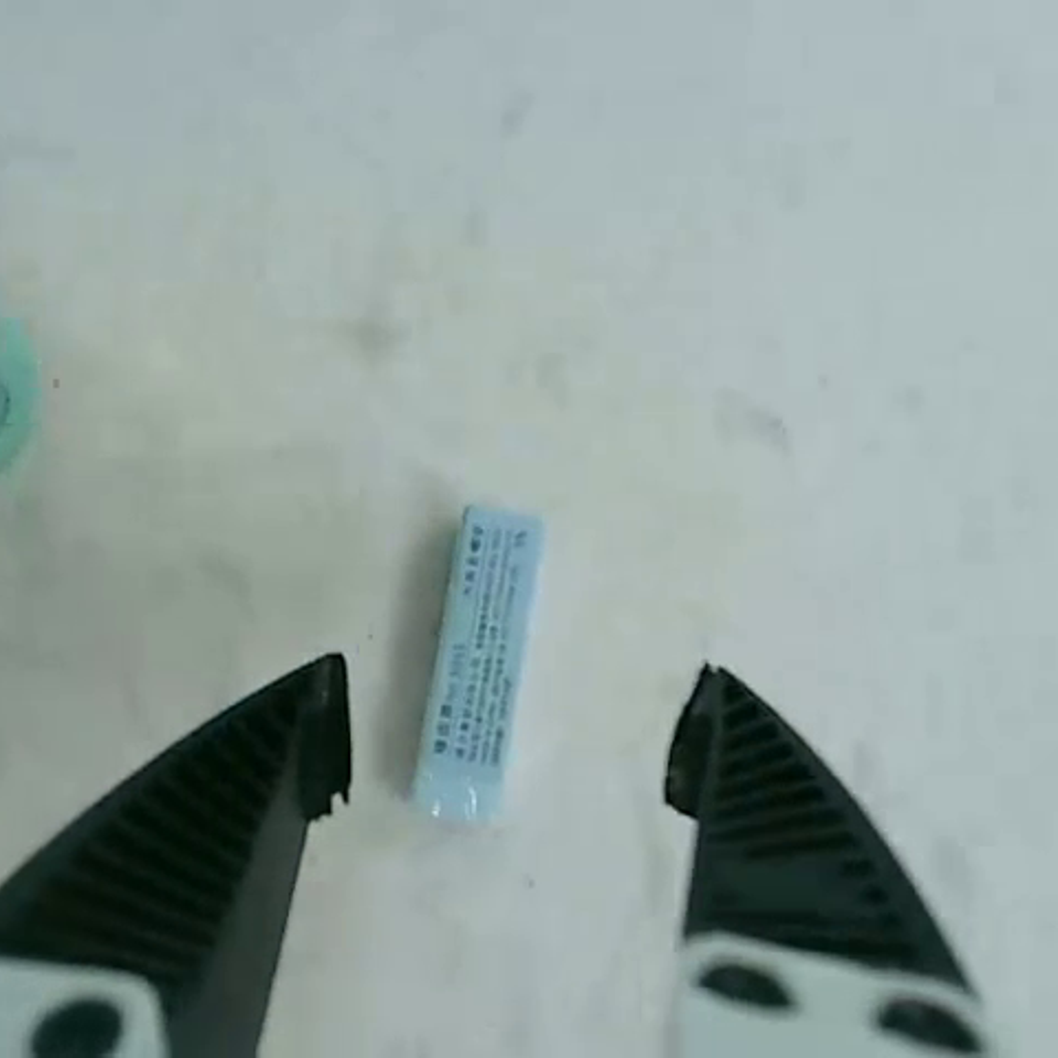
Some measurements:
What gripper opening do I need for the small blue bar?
15mm
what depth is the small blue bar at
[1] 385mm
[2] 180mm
[2] 180mm
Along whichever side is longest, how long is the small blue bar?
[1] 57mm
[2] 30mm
[1] 57mm
